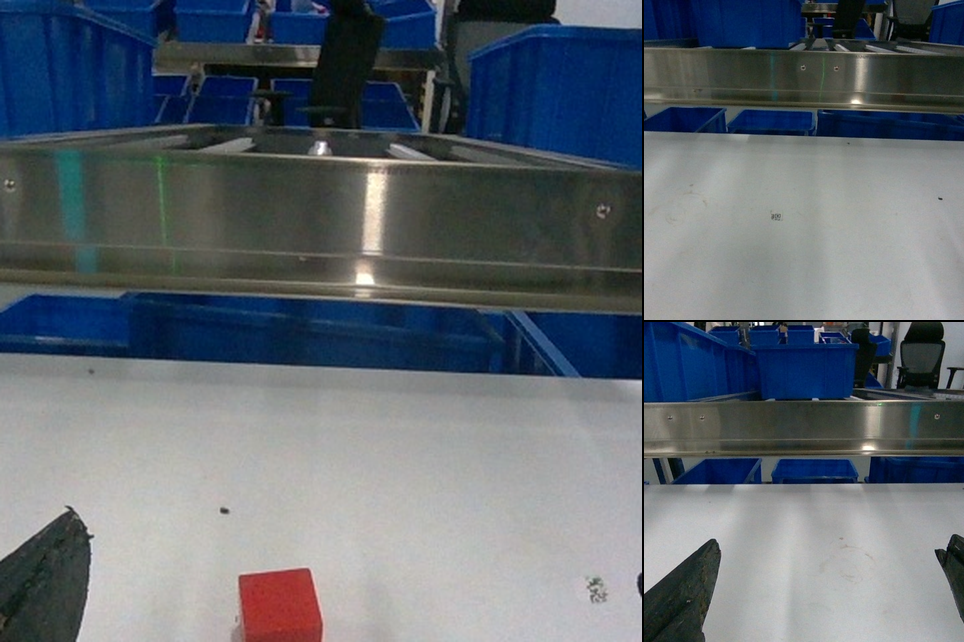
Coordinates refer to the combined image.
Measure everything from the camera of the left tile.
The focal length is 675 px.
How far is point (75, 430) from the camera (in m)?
0.481
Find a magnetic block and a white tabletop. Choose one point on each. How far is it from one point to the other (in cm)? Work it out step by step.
Magnetic block: pixel (279, 623), depth ≈ 29.9 cm
White tabletop: pixel (429, 457), depth ≈ 47.1 cm
Gap in the image plane ≈ 11.2 cm
Depth gap = 47.1 − 29.9 = 17.2 cm
Total distance = √(gap in the image plane² + depth gap²) = √(11.2² + 17.2²) = 20.5 cm
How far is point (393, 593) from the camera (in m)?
0.360
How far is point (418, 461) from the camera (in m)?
0.468
